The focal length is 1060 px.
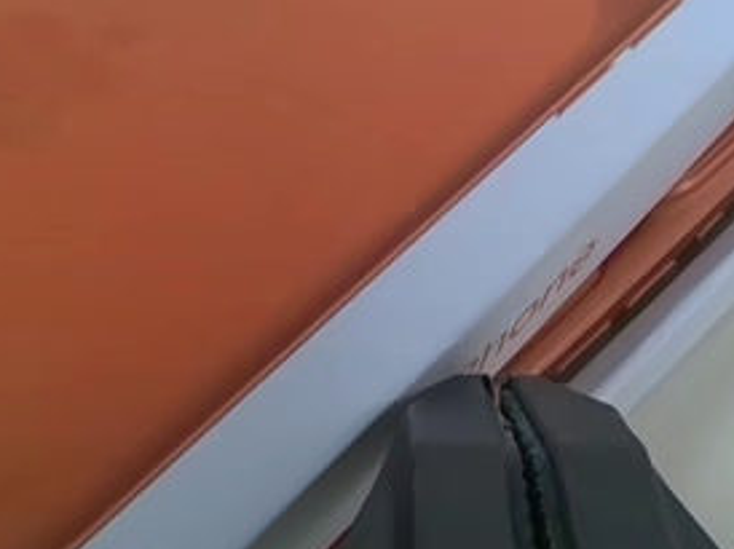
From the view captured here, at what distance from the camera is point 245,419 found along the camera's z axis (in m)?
0.087

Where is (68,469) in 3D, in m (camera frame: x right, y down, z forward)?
(-0.023, 0.015, 0.083)

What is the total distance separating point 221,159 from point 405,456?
0.036 m

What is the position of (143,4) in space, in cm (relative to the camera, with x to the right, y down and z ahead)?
(-2.3, -2.7, 11.0)

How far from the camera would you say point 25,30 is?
10.7cm

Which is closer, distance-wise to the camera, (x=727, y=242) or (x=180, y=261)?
(x=180, y=261)

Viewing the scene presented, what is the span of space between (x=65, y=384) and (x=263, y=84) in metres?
0.036

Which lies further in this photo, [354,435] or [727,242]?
[727,242]

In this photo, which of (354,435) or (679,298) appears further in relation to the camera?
(679,298)

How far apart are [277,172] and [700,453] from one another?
0.228 ft

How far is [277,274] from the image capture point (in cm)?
9.4

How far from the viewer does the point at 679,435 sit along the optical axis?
0.135 m

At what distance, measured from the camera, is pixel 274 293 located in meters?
0.093

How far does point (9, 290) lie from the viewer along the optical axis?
0.091m

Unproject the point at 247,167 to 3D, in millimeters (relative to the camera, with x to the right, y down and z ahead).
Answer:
(-11, -10, 100)

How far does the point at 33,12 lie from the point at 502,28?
0.047 meters

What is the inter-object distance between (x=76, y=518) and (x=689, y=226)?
80 millimetres

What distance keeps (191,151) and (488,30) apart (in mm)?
34

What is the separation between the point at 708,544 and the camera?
6.7 cm

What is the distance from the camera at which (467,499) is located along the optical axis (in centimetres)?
7.3

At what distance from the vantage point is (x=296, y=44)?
0.108 metres
